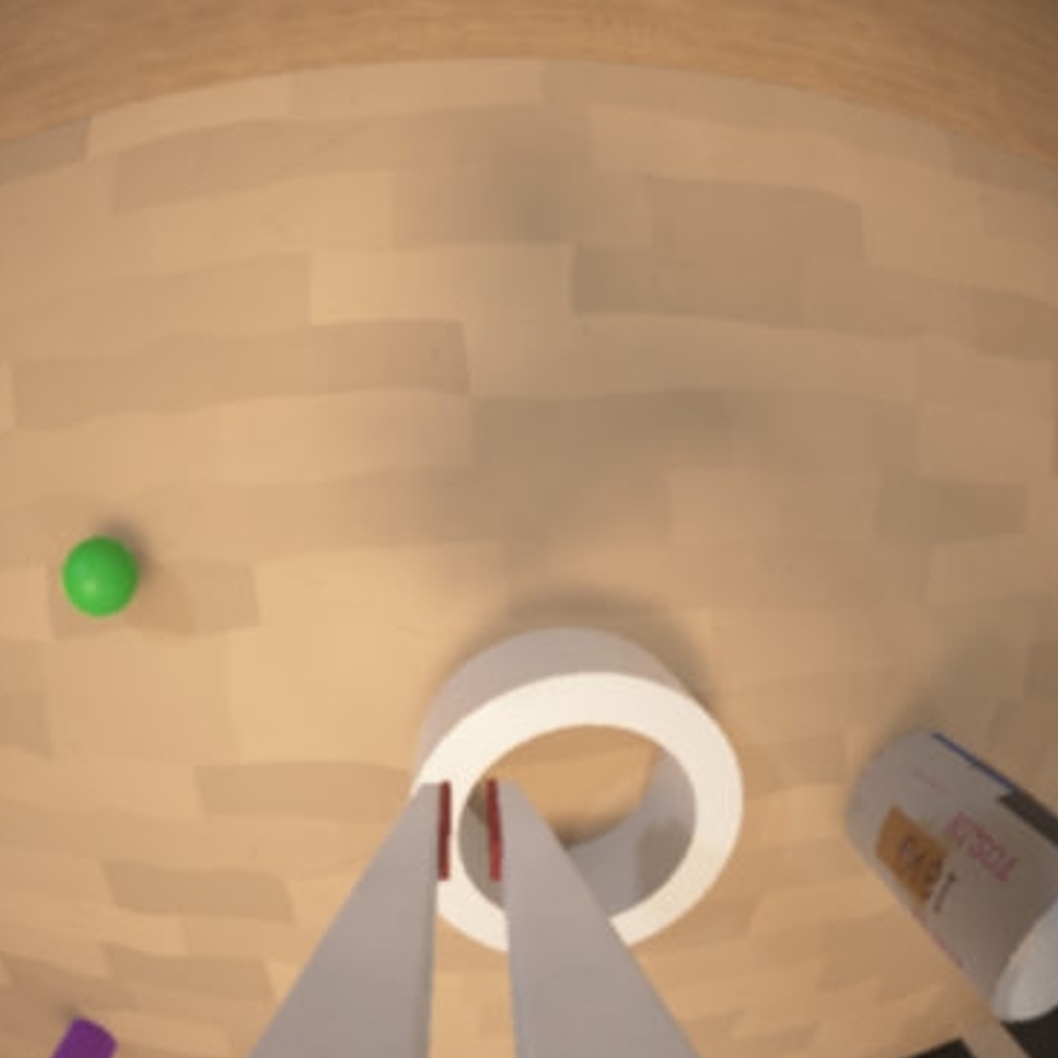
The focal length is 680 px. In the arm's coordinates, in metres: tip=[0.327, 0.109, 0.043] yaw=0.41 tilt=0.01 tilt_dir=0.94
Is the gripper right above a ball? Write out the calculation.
Ball: pixel (100, 575)
Going straight down, the gripper lands at: (467, 720)
Gap right in the image ≈ -0.120 m
Gap up in the image ≈ 0.039 m
Image right, in the arm's axes = (cos(yaw), sin(yaw)) = (cos(0.41), sin(0.41)) = (0.917, 0.399)
Image up, in the arm's axes = (-sin(yaw), cos(yaw)) = (-0.399, 0.917)
Move = gap right × image right + gap up × image up = -0.120 × (0.917, 0.399) + 0.039 × (-0.399, 0.917) = (-0.126, -0.012) m
Goal = tip + move = (0.327, 0.109) + (-0.126, -0.012) = (0.201, 0.097) m
Length of the move = √((-0.126)² + (-0.012)²) = 0.127 m
Lined up (within 0.02 m)? 0.127 ≥ 0.02, so no
